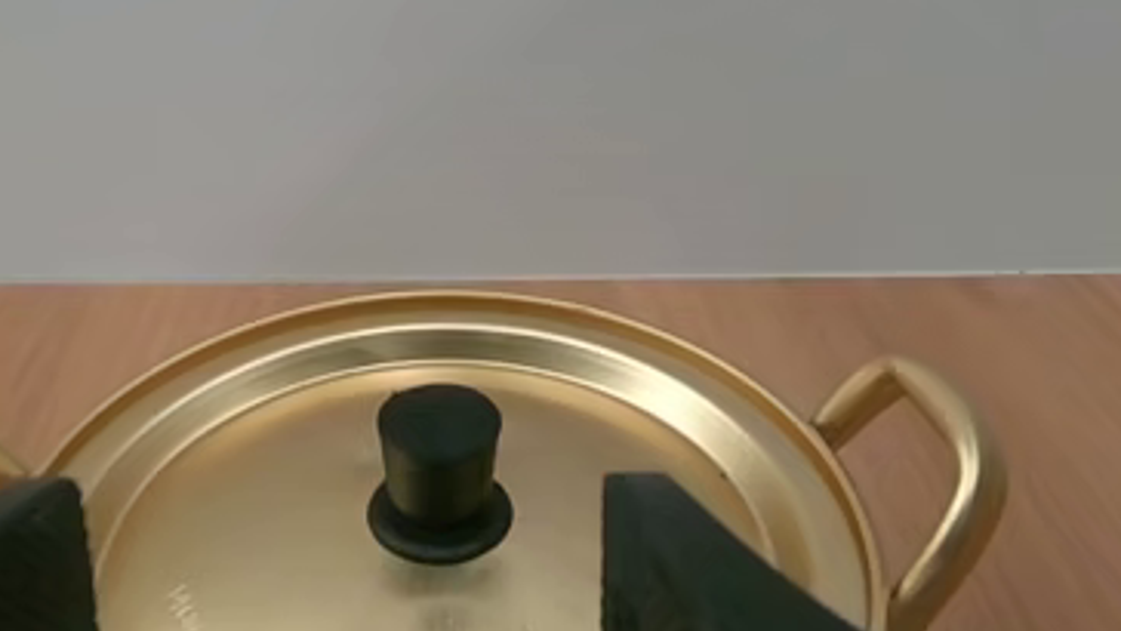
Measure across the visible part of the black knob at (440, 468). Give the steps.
Actual size: about 3.2 cm
Edges: (440, 386), (440, 561)
Size in the image = 561 - 386 = 175 px
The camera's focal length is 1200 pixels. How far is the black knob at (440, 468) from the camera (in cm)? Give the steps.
Depth = focal length * actual size / size in the image = 1200 * 3.2 / 175 = 21.9 cm
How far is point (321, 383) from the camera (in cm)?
28.6
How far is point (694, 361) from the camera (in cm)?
27.4
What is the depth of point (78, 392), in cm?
38.7
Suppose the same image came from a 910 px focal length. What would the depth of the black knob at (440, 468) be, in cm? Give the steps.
Depth = focal length * actual size / size in the image = 910 * 3.2 / 175 = 16.6 cm
